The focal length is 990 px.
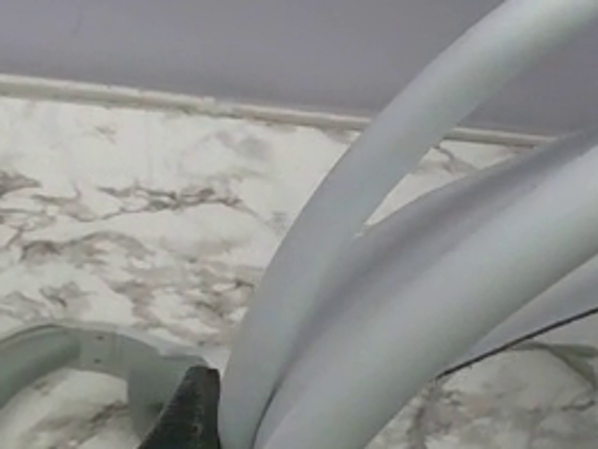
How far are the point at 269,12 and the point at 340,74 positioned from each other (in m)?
0.09

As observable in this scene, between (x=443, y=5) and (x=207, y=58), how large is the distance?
177 mm

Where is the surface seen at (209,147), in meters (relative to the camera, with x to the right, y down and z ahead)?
(-0.067, -0.057, 0.754)

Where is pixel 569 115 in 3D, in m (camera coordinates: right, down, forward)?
(0.231, -0.093, 0.851)

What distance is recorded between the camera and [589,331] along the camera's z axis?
778mm

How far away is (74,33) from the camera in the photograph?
0.71m

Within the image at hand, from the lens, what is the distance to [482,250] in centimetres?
7.8

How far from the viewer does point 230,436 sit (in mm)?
108

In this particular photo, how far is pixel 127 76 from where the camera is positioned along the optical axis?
755mm

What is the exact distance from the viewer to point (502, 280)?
0.253ft

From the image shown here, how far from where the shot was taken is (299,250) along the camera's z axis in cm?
10.6

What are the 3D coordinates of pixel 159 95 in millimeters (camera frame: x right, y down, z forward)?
(-106, -98, 762)

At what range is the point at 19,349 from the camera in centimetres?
58.9

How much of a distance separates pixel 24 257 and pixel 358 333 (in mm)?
609

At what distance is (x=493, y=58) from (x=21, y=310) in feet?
1.92

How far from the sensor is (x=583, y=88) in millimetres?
827
